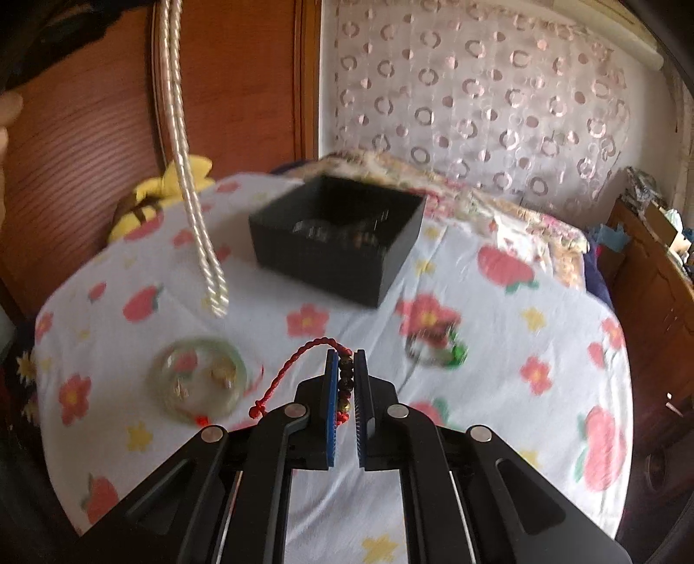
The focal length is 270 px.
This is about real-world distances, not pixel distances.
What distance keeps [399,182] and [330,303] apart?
1.057 m

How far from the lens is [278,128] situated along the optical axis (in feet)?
3.426

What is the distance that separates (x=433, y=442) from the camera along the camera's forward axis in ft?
0.208

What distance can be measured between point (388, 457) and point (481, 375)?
0.142m

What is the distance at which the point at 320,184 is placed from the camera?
294 mm

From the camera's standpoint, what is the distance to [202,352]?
182 millimetres

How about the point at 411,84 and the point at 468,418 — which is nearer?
the point at 468,418

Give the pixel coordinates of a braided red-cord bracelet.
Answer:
(287, 366)

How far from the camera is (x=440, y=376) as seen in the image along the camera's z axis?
0.176 meters

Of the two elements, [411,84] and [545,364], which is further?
[411,84]

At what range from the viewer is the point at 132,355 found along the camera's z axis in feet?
0.562

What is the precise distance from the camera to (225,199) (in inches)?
14.80

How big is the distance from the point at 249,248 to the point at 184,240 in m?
0.103

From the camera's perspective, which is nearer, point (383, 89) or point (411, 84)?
point (411, 84)

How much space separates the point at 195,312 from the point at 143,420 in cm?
10.7

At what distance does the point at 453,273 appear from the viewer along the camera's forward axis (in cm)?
25.8

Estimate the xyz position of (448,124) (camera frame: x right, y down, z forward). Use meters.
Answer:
(0.734, -1.203, 1.540)

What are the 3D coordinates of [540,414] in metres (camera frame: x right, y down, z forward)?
(0.148, 0.092, 0.147)
